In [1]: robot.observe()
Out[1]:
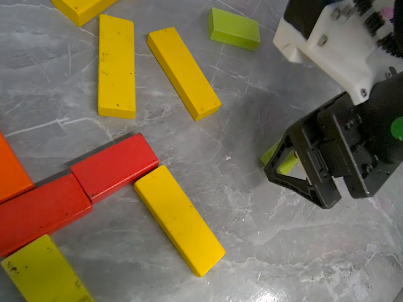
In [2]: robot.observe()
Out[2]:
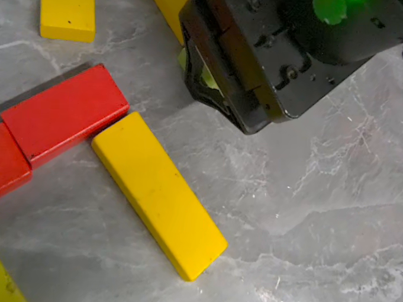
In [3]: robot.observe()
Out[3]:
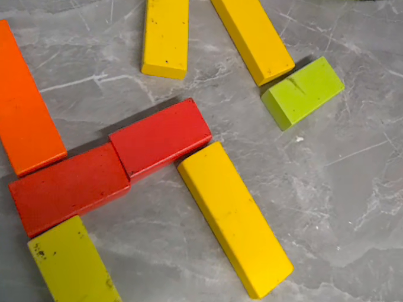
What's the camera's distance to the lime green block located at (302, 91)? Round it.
The camera's distance to the lime green block located at (302, 91) comes out to 0.29 m.
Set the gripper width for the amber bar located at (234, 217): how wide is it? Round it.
In reality, the amber bar located at (234, 217) is 0.03 m wide.
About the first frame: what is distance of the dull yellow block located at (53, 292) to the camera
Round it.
The dull yellow block located at (53, 292) has a depth from the camera of 0.17 m.
